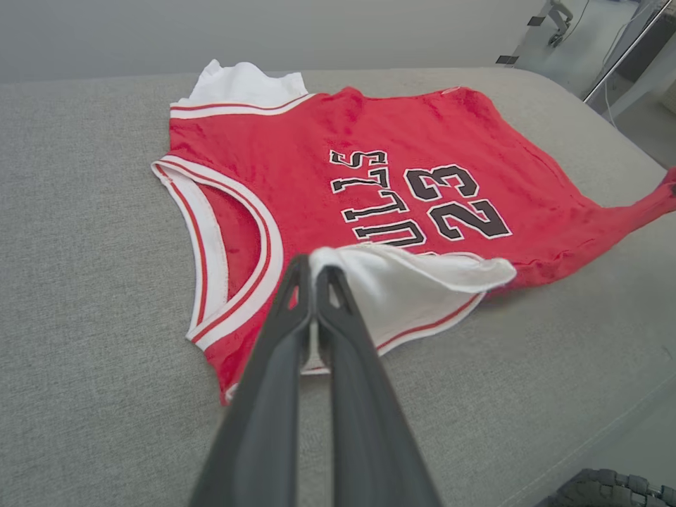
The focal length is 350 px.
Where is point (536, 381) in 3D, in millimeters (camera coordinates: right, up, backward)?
(154, -99, -284)

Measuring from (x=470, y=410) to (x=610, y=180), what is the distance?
0.39m

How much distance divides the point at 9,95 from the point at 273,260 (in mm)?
326

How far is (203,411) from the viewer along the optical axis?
0.660 feet

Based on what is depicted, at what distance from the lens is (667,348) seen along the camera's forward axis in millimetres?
354

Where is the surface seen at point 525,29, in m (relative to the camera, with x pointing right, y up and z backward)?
(0.426, 0.510, -0.795)

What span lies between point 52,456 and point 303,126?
32.0cm

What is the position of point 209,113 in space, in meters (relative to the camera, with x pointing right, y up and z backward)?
(-0.122, 0.135, -0.313)

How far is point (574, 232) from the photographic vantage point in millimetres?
349

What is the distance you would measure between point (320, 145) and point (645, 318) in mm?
360

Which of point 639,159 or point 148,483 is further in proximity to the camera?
point 639,159

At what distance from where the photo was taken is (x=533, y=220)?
0.37 meters

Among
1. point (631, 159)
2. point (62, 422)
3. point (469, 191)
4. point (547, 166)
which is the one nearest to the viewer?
point (62, 422)

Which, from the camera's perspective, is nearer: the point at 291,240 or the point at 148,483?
the point at 148,483

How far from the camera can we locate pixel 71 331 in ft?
0.65

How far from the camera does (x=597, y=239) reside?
326 millimetres

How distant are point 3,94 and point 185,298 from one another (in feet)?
1.00

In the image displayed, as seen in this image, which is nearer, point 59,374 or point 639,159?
point 59,374

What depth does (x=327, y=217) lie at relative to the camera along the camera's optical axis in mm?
294

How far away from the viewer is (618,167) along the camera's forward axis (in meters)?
0.50

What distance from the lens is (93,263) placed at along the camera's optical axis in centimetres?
22.1

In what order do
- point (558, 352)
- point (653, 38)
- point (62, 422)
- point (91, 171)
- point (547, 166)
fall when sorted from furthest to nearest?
point (653, 38) → point (547, 166) → point (558, 352) → point (91, 171) → point (62, 422)

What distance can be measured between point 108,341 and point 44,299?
5.3 centimetres
